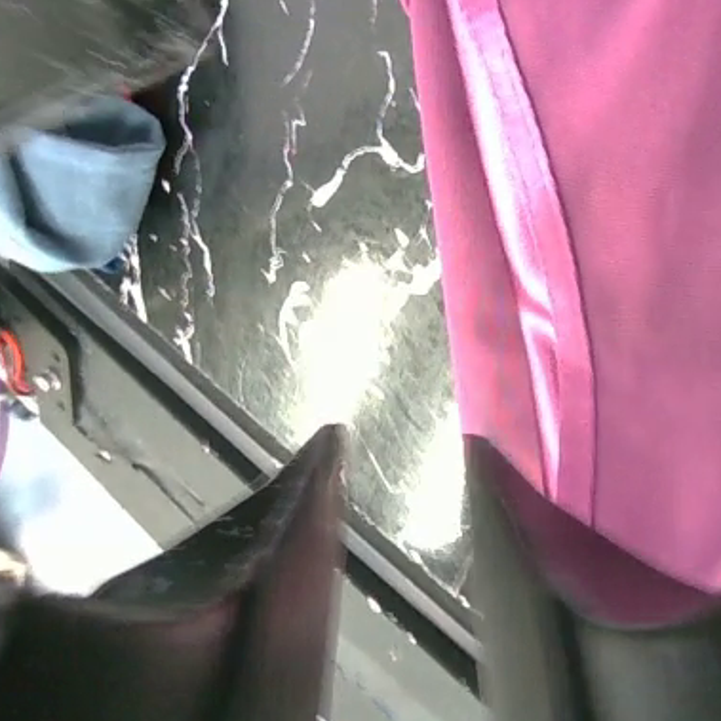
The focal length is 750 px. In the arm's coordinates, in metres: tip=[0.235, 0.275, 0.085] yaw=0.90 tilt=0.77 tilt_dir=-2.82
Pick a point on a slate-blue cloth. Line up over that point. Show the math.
Slate-blue cloth: pixel (58, 208)
Spot straight below the gripper: (530, 352)
Error right in the image ≈ -0.193 m
Error up in the image ≈ 0.007 m
Image right, in the arm's axes = (cos(yaw), sin(yaw)) = (cos(0.90), sin(0.90)) = (0.622, 0.783)
Image up, in the arm's axes = (-sin(yaw), cos(yaw)) = (-0.783, 0.622)
Move = error right · image right + error up · image up = -0.193 · (0.622, 0.783) + 0.007 · (-0.783, 0.622) = (-0.126, -0.147) m
Goal = tip + move = (0.235, 0.275) + (-0.126, -0.147) = (0.109, 0.128) m
Distance to move = √((-0.126)² + (-0.147)²) = 0.194 m
Lined up before the move (within 0.02 m)? 0.194 ≥ 0.02, so no
